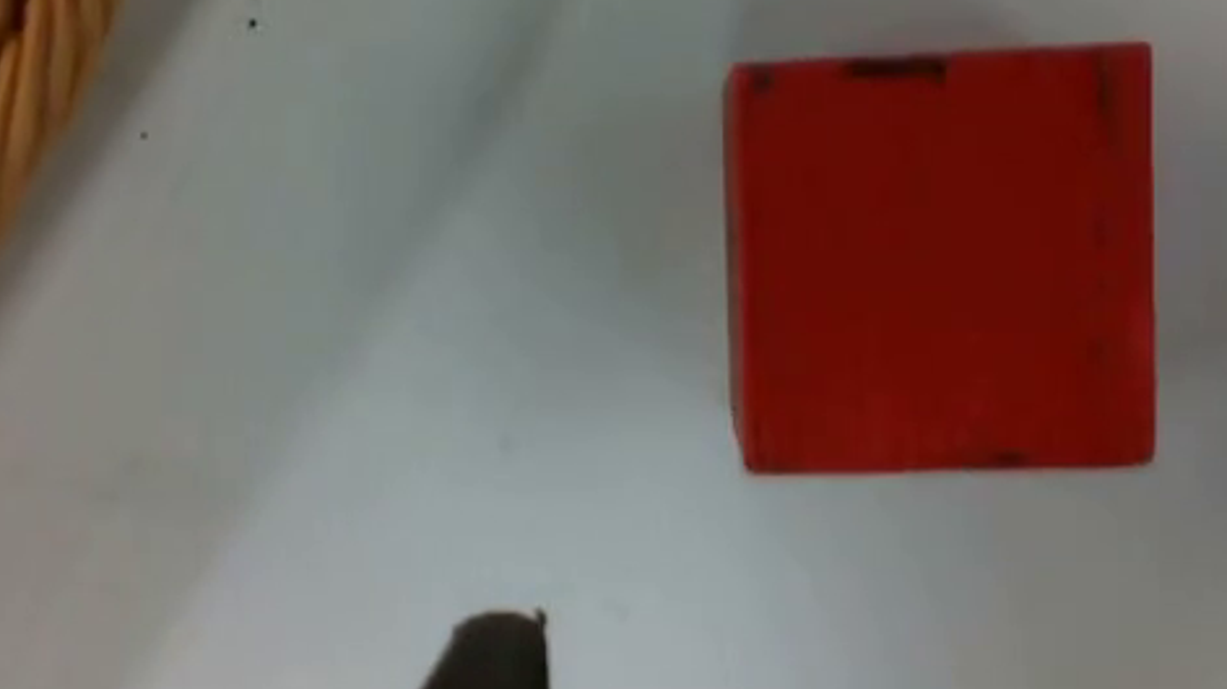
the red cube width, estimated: 5.0 centimeters
